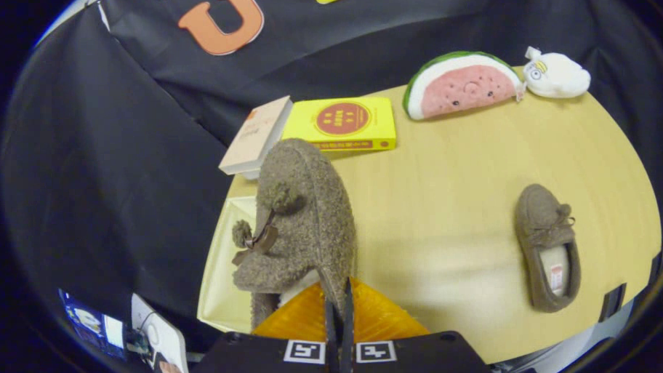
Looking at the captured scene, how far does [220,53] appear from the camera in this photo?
675 millimetres

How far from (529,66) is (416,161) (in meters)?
0.454

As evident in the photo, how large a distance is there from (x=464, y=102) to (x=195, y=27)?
972 millimetres

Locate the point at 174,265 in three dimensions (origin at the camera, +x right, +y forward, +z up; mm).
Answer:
(-730, 833, -425)

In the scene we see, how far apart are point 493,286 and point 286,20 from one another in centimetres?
94.4

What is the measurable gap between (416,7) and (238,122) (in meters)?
0.884

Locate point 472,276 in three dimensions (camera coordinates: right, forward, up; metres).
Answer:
(0.212, 0.288, -0.164)

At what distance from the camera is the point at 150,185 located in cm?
79.4

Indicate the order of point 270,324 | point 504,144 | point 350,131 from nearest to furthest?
point 270,324 → point 504,144 → point 350,131

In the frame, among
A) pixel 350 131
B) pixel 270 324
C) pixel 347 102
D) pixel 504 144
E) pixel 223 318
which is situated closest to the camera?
pixel 270 324

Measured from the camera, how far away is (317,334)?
0.079 meters

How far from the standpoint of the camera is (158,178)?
0.822m

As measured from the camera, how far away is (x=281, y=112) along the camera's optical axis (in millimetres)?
645

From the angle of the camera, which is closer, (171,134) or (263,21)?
(263,21)

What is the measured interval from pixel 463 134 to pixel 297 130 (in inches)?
15.38

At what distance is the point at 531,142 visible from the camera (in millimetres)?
354

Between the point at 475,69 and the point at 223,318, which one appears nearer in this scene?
the point at 223,318

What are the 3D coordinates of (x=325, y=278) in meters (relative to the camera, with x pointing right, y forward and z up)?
(-0.004, 0.119, -0.057)

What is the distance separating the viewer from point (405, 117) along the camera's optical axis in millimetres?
565

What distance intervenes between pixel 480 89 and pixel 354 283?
0.527 meters

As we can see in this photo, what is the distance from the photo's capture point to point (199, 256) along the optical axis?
94.8 centimetres

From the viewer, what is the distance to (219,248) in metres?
0.371

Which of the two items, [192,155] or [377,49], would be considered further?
[192,155]
